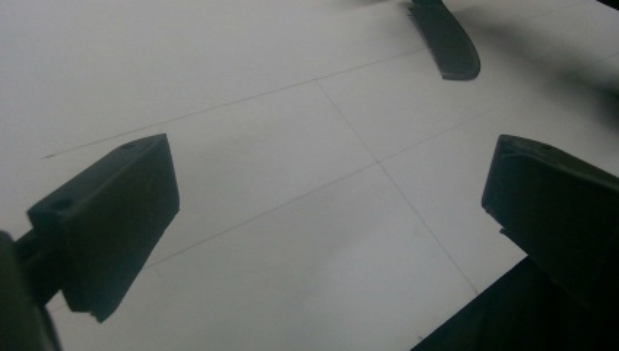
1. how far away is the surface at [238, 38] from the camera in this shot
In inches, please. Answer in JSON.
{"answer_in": 11.0}
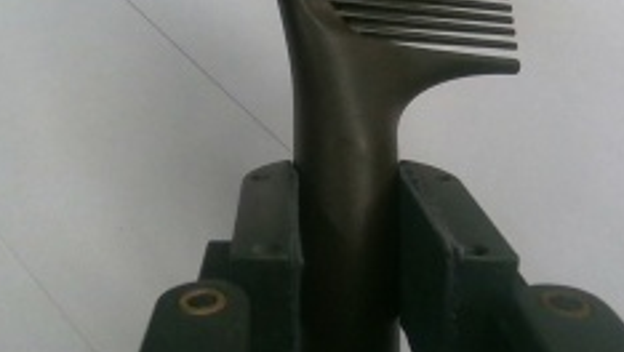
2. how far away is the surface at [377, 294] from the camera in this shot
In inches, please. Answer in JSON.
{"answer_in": 3.6}
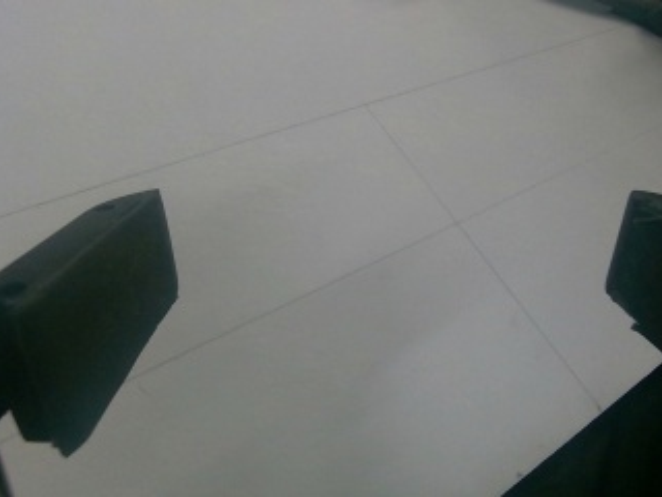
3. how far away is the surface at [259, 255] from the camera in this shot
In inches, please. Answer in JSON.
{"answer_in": 8.1}
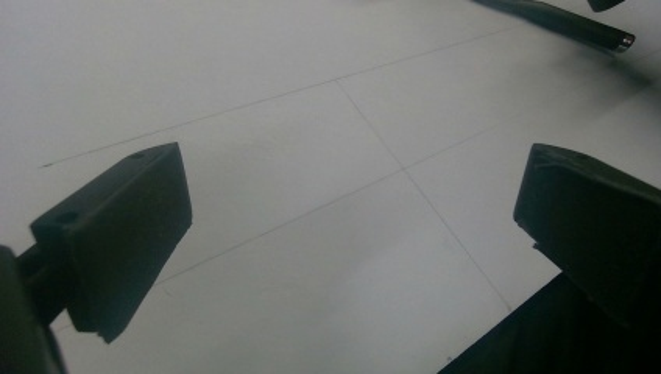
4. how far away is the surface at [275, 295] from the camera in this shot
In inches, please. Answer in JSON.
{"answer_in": 6.9}
